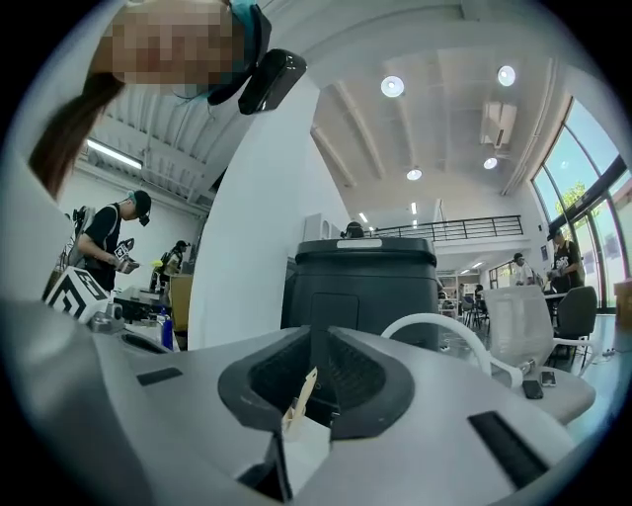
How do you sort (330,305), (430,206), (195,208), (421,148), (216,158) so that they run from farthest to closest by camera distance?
(430,206)
(421,148)
(195,208)
(216,158)
(330,305)

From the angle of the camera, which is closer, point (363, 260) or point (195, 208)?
point (363, 260)

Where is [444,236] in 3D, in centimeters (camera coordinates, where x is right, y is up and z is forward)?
(426.5, 57.4, 410.7)

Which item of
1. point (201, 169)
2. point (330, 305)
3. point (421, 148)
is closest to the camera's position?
point (330, 305)

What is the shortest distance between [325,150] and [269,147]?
480.9 cm

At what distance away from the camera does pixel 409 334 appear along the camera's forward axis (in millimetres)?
362

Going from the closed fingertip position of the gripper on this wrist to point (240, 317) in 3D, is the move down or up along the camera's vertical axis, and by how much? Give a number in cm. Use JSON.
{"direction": "down", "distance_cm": 11.9}

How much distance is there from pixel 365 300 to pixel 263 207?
43.2 centimetres

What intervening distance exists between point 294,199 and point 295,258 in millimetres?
237

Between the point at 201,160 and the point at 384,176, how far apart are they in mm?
5853

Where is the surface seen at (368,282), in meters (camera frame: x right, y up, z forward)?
(0.157, -0.088, 0.442)

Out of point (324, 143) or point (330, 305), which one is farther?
point (324, 143)

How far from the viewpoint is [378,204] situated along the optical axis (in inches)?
207.66

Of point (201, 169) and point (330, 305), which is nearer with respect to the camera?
point (330, 305)

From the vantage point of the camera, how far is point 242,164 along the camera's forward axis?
401mm

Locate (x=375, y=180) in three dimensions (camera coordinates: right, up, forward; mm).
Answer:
(2295, 2923, 5363)

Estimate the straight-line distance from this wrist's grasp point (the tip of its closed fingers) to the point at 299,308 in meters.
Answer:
0.430

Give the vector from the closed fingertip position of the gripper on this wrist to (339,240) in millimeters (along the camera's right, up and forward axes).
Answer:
(70, 92, 335)

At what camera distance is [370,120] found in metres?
3.387

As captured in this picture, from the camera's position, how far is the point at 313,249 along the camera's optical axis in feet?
1.548

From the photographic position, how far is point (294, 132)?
0.583 metres

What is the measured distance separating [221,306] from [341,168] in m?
5.553

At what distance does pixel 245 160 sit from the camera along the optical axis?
0.397 m

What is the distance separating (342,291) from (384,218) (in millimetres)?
5741

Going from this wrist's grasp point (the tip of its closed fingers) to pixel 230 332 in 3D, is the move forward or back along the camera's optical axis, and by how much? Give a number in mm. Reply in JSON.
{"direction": "forward", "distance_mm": 220}

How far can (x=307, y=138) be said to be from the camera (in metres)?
0.670

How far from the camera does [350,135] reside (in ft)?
13.043
